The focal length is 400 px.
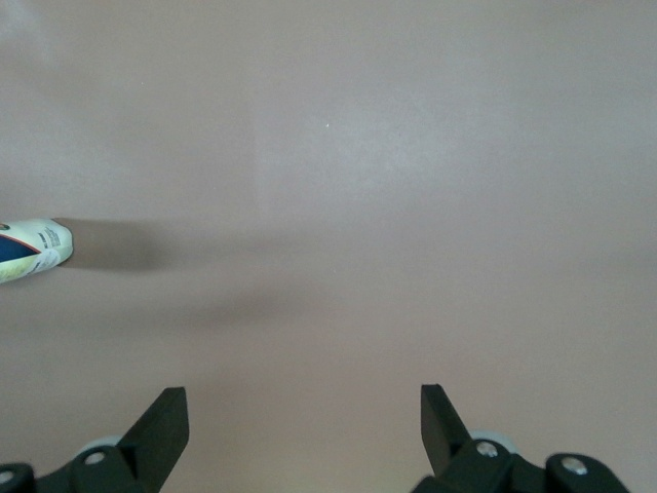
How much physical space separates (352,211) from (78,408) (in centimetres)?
54.3

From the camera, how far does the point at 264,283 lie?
0.62 m

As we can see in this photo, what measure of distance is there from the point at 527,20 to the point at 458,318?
0.46 metres

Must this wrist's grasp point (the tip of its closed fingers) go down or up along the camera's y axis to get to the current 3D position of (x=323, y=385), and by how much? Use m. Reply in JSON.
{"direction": "down", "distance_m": 0.164}

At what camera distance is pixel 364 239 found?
2.018ft

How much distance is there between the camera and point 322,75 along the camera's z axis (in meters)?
0.58

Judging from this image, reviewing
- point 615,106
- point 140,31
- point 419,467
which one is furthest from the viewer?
point 419,467

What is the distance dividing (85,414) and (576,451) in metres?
0.83

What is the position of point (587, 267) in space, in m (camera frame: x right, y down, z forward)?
(0.414, 0.031, 0.635)

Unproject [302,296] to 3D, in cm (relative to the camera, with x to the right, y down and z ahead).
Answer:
(-4.5, 7.5, 62.4)

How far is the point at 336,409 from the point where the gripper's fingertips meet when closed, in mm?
532

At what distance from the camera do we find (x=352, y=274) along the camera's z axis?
2.041 feet

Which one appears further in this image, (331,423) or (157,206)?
(331,423)

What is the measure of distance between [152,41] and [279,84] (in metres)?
0.19

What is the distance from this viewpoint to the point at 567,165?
610 mm

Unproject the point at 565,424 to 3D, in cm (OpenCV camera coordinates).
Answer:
(40.2, 30.3, 67.5)

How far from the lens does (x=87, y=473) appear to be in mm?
97

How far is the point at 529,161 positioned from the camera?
607 millimetres

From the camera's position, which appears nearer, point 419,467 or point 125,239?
point 125,239

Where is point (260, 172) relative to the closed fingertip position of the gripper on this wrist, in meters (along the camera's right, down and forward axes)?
(-0.095, -0.174, 0.431)

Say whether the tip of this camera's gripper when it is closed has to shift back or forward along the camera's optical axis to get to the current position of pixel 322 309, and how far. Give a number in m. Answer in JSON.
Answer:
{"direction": "forward", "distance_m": 0.465}

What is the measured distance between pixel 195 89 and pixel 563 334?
693mm

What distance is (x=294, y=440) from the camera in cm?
65.9

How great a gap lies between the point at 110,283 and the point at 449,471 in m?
0.63

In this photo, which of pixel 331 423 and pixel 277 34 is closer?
pixel 277 34

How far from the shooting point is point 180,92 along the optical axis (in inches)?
22.60

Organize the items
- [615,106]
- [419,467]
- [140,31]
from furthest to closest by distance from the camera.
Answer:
[419,467] > [615,106] > [140,31]
